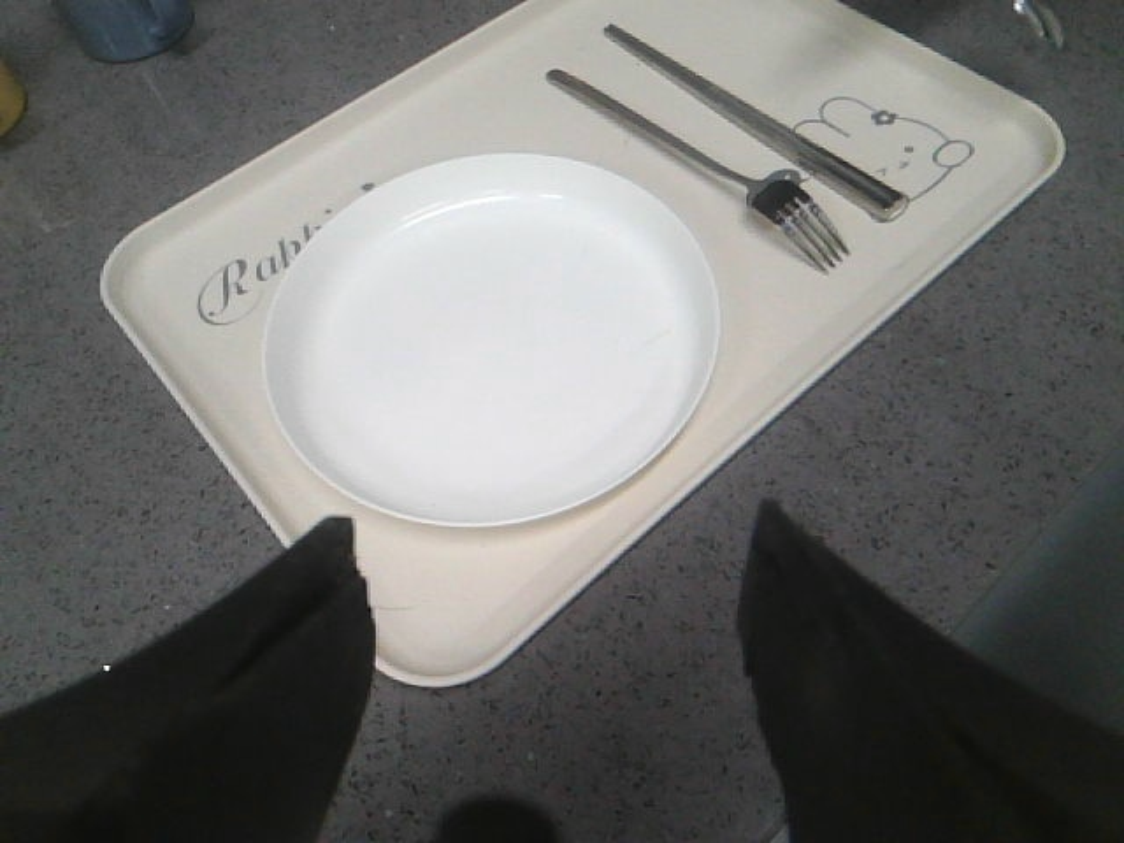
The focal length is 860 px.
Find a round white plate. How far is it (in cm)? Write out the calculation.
Location: (494, 334)
Opposite edges: (266, 339), (717, 339)
Size in the image = 717 − 266 = 451 px
Physical size ≈ 18.2 cm
Depth = focal length × physical size ÷ size in the image = 860 × 18.2 ÷ 451 = 34.7 cm
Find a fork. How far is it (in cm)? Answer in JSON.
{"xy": [778, 197], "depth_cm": 38.2}
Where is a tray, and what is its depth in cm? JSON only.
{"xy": [459, 596], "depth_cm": 30.4}
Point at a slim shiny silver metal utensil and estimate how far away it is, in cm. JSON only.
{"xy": [871, 194], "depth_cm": 38.8}
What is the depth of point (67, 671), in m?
0.302
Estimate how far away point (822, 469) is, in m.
0.320
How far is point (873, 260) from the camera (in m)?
0.371
